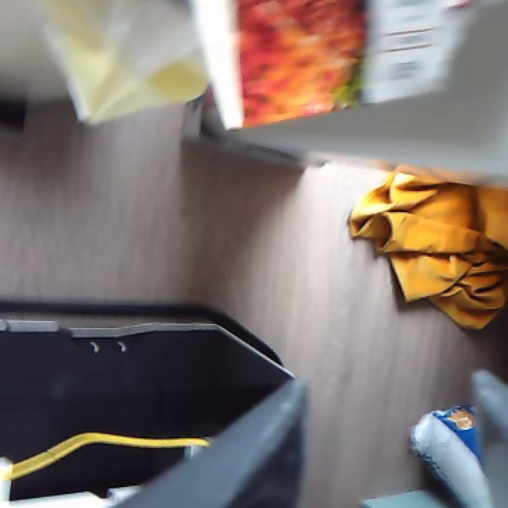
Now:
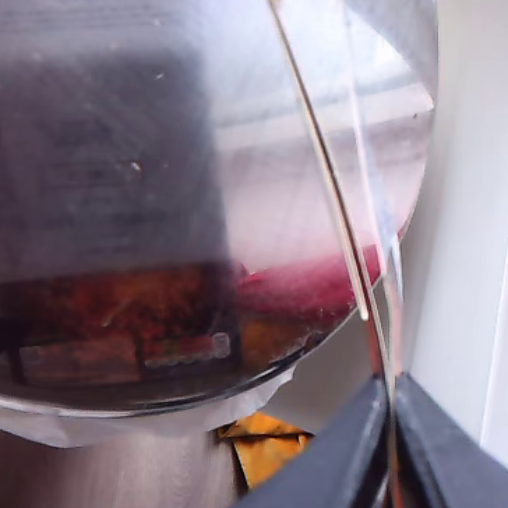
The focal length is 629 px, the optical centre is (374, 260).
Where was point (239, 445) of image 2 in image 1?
[395, 260]
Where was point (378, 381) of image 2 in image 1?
on the gripper
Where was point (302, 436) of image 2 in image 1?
[453, 256]
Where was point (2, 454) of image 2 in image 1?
[201, 248]
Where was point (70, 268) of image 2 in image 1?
out of view
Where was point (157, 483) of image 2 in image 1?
[326, 286]
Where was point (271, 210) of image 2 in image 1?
out of view
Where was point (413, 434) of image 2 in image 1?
on the gripper
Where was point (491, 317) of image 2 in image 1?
out of view
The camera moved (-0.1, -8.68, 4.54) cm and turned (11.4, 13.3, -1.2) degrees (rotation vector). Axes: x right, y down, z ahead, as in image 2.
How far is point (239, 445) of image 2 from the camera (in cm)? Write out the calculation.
Same point in image 1: (395, 260)
Lens distortion: small
Corrected for the turn = (395, 260) rotated by (-11.4, -13.3, 1.2) degrees = (244, 388)
Disparity in y = 388 - 445 = -57 px
Pixels from centre = 388 - 260 = 128 px
Depth = (focal length * move down - pixels from centre * move ahead) / disparity = (629 * (-8.68) - 128 * 4.54) / (-57) = (-5459.72 - 581.12) / (-57) = -6040.84 / (-57) = 106.0 cm
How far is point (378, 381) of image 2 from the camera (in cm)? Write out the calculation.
Same point in image 1: it moves with the camera, so can't triangulate
Estimated depth ~ 12.6 cm
